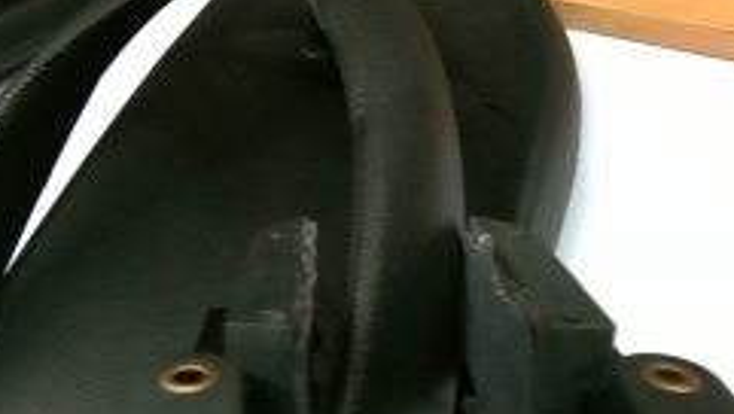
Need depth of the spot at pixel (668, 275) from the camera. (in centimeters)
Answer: 15 centimeters
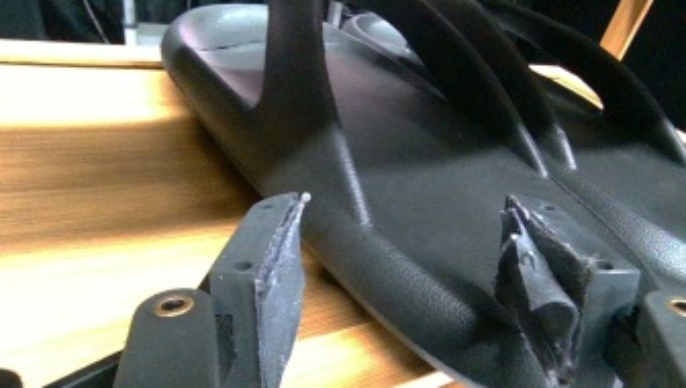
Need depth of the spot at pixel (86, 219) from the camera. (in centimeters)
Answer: 14 centimeters
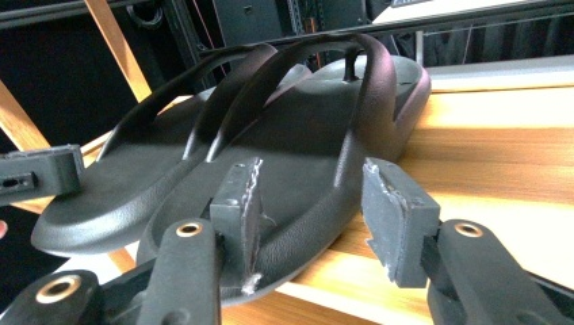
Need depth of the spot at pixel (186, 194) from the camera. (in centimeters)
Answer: 16 centimeters
